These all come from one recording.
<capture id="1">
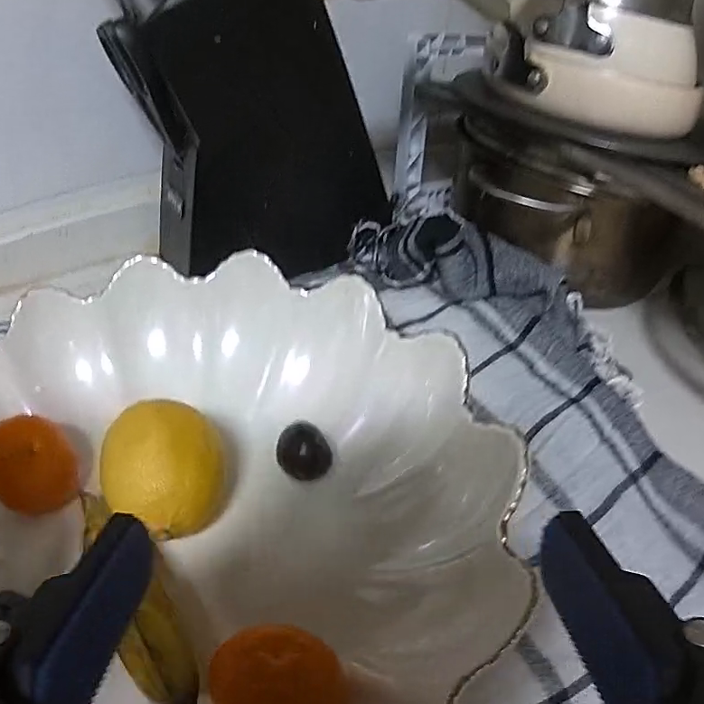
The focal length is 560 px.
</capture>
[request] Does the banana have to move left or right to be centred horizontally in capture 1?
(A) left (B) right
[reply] B
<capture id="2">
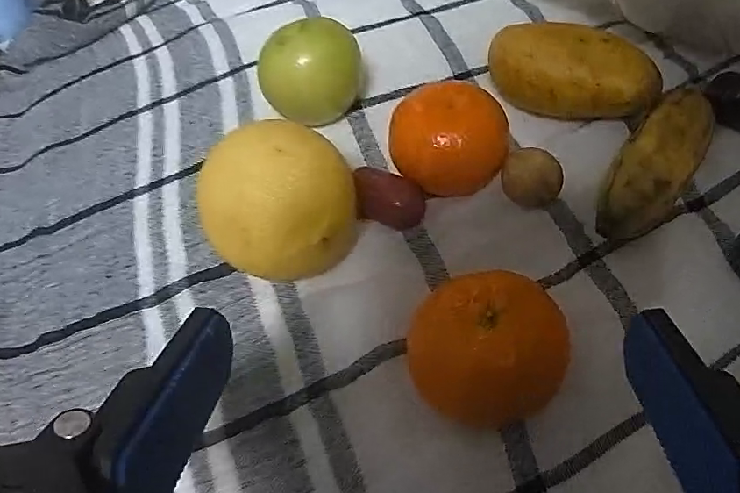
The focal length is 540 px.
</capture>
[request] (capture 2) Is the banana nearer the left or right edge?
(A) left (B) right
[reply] B
